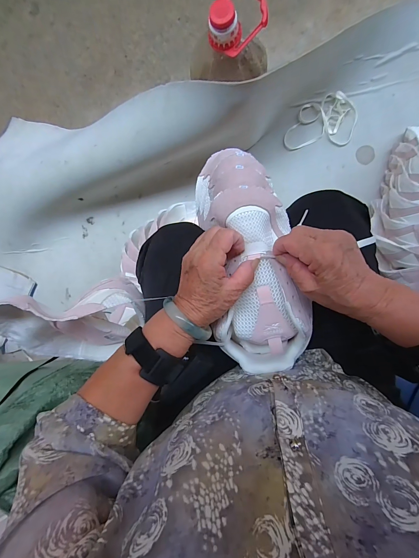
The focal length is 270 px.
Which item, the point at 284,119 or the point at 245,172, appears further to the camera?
the point at 284,119

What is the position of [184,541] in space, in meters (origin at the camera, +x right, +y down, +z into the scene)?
(-0.015, 0.161, 0.164)

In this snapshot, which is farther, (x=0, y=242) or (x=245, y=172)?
(x=0, y=242)

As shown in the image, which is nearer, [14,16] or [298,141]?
[298,141]

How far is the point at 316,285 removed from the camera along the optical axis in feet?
0.859

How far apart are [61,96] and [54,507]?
1.067m

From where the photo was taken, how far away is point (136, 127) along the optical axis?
24.33 inches

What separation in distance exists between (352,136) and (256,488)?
0.836m

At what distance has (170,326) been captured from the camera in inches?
11.20

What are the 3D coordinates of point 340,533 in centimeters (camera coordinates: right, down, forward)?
(8.0, 15.6, 16.4)

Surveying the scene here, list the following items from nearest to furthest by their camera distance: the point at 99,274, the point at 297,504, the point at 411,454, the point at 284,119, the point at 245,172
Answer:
the point at 297,504
the point at 411,454
the point at 245,172
the point at 284,119
the point at 99,274

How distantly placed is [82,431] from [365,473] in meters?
0.240

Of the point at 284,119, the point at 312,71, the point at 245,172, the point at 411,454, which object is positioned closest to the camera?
the point at 411,454

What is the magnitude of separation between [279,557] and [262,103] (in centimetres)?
73.0

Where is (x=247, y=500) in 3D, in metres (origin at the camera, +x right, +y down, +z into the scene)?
(0.026, 0.151, 0.182)

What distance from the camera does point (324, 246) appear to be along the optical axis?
24.7 cm

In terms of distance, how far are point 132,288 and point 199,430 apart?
0.764ft

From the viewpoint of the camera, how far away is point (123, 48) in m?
0.835

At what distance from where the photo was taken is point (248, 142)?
0.756 meters

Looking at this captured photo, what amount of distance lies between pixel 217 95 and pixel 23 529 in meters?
0.664

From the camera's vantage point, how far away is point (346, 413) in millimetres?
232

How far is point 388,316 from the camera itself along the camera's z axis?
0.246 meters

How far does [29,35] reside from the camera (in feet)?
2.885
